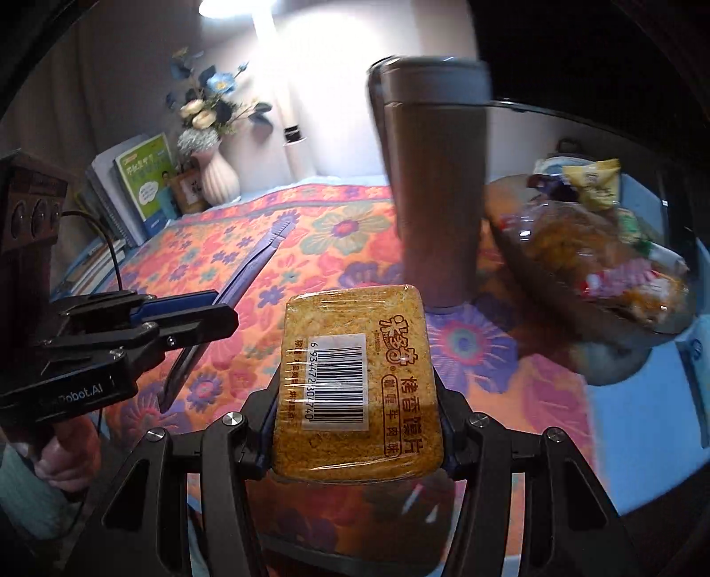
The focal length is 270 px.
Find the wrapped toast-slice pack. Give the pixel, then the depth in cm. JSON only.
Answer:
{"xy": [360, 377], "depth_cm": 8.8}

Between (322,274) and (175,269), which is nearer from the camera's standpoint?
(322,274)

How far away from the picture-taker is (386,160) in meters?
0.232

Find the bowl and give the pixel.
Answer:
(621, 329)

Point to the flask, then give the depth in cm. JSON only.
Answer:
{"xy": [437, 191], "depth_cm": 15.8}

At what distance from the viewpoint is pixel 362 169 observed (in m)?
0.543

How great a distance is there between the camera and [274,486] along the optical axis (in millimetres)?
139

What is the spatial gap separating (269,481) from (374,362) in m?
0.127

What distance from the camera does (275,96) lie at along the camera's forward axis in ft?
1.458

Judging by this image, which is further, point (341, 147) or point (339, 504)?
point (341, 147)

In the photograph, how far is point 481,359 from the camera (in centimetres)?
18.2

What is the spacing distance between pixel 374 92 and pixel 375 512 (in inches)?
11.99

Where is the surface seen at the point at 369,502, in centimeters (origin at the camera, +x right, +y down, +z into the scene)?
(1.0, 12.0, 12.5)

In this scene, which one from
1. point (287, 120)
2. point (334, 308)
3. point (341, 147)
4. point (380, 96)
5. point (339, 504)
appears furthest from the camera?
point (341, 147)

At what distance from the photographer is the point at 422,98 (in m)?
0.119

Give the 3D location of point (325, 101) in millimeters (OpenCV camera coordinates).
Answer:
(-55, -395, 451)

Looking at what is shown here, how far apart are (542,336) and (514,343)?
2.8 cm

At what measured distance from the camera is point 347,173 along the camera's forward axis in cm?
55.5

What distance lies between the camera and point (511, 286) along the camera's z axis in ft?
0.743

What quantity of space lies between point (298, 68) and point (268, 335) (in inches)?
20.50
